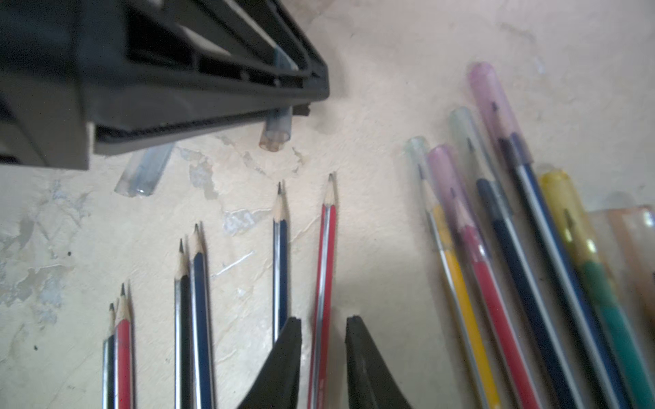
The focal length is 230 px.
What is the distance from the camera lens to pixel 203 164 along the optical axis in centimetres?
13.7

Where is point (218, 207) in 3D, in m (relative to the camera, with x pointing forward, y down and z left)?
(0.130, 0.002, 0.059)

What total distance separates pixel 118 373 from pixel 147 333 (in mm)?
20

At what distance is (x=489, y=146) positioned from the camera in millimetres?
103

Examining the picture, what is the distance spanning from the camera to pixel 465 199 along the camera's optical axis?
0.098 m

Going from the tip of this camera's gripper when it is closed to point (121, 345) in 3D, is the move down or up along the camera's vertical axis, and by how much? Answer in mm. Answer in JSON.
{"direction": "down", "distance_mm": 20}

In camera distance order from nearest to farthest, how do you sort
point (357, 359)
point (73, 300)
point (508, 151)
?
1. point (357, 359)
2. point (508, 151)
3. point (73, 300)

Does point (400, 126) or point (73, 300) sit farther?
point (73, 300)

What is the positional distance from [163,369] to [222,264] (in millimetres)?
60

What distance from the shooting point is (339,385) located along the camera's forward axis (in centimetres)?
10.2

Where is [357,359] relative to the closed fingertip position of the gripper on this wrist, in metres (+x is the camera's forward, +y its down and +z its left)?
(-0.022, -0.005, -0.010)

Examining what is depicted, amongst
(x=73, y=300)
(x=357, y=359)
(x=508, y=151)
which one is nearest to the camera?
(x=357, y=359)

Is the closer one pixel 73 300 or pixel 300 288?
pixel 300 288

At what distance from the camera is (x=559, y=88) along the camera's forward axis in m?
0.102

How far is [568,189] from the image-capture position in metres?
0.091

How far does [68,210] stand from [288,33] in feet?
0.602

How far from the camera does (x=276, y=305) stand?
11.2 cm

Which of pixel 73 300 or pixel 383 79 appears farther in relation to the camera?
pixel 73 300

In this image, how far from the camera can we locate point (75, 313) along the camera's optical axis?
13.9 cm

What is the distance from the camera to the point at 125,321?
0.413 ft

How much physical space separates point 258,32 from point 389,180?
8.1 centimetres

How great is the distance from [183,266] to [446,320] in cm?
13.1

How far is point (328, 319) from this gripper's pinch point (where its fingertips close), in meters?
0.011

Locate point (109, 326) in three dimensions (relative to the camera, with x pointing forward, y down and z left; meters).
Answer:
(0.127, 0.064, 0.119)

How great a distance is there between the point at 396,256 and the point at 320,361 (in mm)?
55

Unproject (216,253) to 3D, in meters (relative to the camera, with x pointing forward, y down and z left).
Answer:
(0.125, 0.025, 0.058)

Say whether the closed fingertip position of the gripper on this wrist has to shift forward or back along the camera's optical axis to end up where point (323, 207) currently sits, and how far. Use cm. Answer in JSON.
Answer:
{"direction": "forward", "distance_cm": 2.0}
